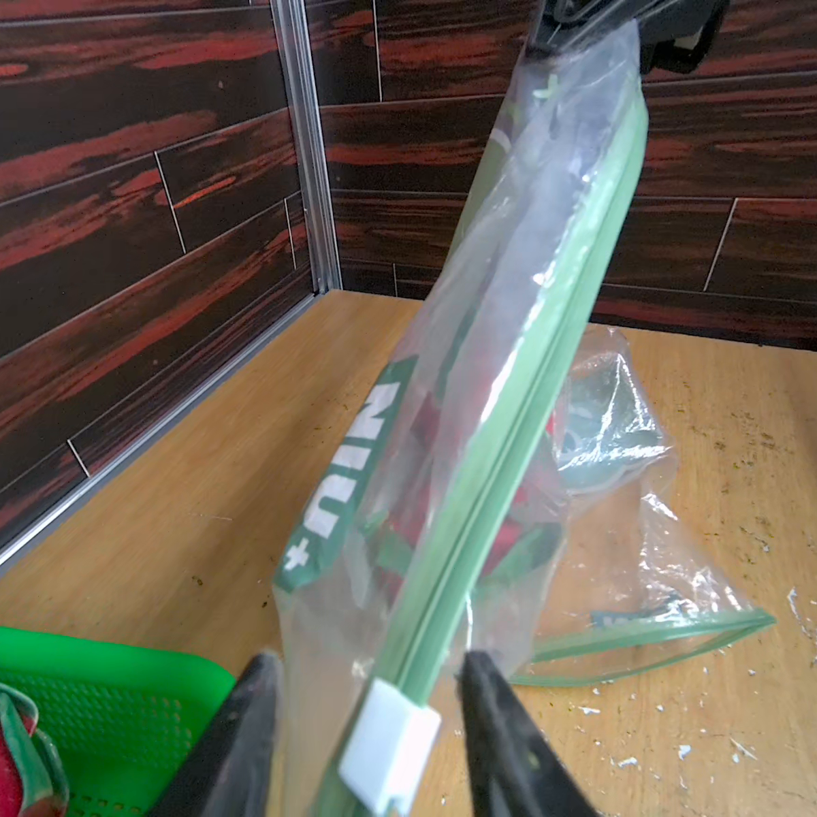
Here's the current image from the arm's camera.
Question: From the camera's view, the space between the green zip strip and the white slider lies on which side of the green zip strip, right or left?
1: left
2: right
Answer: 1

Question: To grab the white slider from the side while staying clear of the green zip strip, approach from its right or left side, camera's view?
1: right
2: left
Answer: 2

